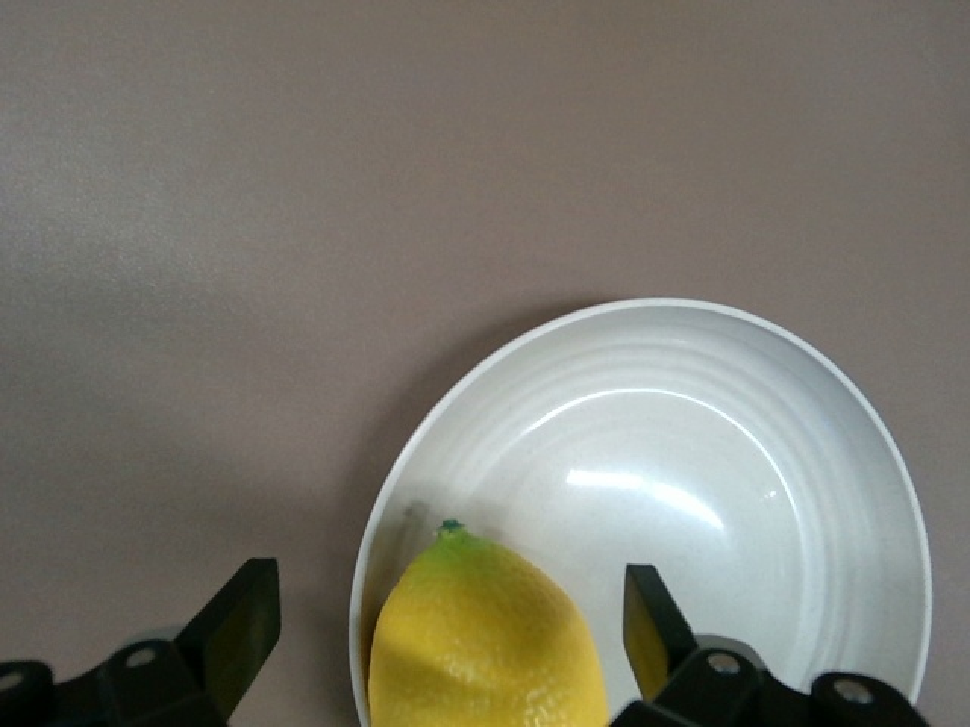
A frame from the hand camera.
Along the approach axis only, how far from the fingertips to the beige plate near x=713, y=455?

4.2 cm

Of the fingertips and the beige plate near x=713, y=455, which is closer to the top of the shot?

The beige plate near x=713, y=455

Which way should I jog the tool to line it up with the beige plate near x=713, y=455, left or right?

Right

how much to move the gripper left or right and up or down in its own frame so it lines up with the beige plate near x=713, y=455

Right by 8.8 cm, then up by 2.9 cm

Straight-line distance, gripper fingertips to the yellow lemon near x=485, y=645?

3.0 cm

